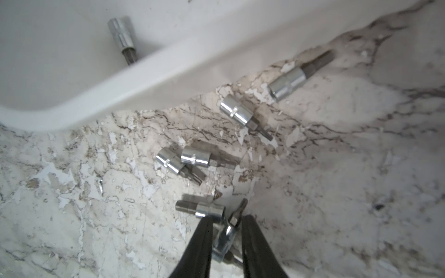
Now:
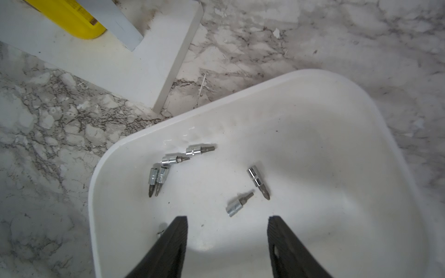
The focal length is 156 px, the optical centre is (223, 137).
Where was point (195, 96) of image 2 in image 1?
out of view
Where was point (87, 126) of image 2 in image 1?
out of view
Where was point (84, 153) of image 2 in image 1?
out of view
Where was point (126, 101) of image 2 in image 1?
out of view
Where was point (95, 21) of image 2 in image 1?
out of view
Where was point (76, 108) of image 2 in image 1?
out of view
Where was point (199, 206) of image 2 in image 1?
out of view
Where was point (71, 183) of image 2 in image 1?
out of view
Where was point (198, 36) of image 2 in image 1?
out of view
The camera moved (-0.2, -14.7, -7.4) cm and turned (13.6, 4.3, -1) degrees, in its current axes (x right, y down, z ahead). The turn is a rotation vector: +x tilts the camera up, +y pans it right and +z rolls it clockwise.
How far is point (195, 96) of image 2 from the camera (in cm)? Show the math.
Same point in image 1: out of view, so can't triangulate
Depth ≈ 20.4 cm
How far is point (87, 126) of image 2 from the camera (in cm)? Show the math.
Same point in image 1: out of view, so can't triangulate
Depth ≈ 22.4 cm
